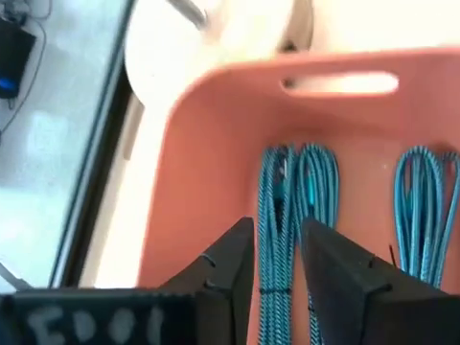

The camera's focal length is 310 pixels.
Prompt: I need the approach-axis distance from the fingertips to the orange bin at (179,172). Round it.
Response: Estimated 5 cm.

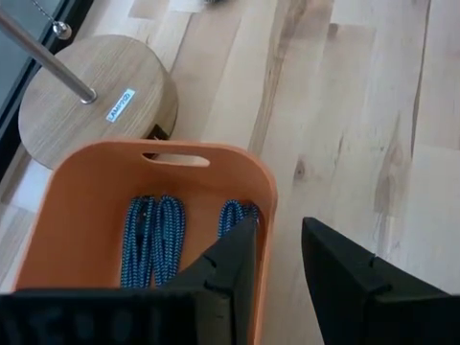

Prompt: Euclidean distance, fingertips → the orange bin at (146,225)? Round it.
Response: Roughly 16 cm.

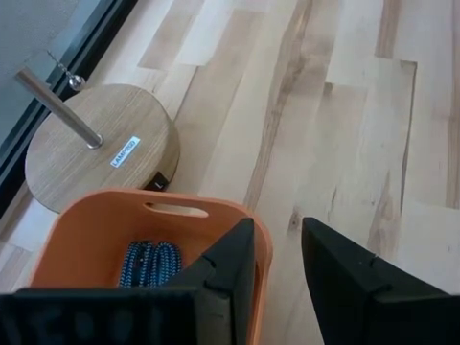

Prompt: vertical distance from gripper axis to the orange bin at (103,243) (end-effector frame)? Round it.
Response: About 8 cm down.

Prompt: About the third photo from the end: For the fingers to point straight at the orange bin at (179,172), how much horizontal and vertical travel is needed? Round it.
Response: Jog 4 cm left and 0 cm up.

